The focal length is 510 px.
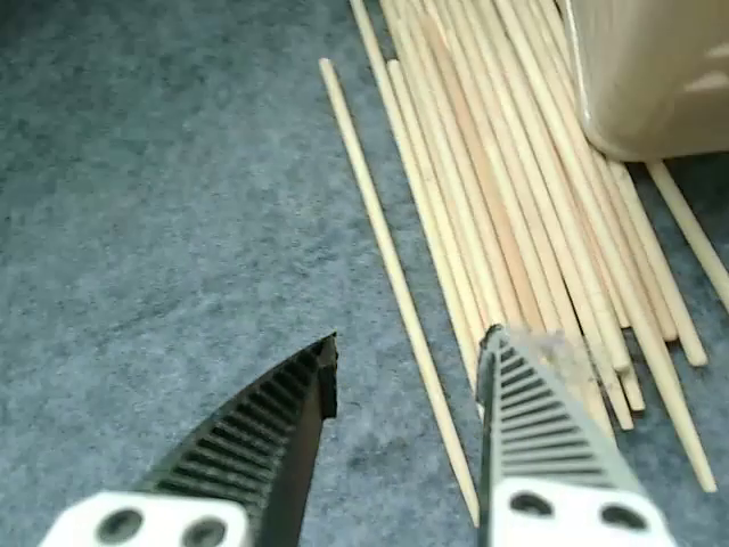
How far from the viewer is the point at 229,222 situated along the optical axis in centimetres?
23.3

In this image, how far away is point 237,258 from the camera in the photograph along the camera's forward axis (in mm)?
230

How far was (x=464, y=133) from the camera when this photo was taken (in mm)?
199

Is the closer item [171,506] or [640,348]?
[171,506]

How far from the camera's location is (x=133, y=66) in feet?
0.844

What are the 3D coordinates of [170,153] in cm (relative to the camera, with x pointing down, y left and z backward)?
(-5.7, 9.2, -24.5)

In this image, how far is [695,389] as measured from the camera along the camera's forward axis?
17.8 centimetres

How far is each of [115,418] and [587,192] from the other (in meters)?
0.222

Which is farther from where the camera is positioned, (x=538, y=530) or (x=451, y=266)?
(x=451, y=266)

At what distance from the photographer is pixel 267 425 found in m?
0.100

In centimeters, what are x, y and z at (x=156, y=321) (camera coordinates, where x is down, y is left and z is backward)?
(2.2, 9.5, -23.7)

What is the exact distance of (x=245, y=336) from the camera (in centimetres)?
22.4

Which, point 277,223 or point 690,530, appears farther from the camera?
point 277,223

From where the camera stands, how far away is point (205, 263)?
0.766 ft

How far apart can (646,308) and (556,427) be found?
10.8 cm

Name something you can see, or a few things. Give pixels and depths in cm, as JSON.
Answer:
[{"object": "chopsticks", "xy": [501, 171], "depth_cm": 19.2}, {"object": "tabletop", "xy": [138, 171], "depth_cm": 24.9}]

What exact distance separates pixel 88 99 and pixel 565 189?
0.234 metres

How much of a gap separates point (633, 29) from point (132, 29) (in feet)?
0.768
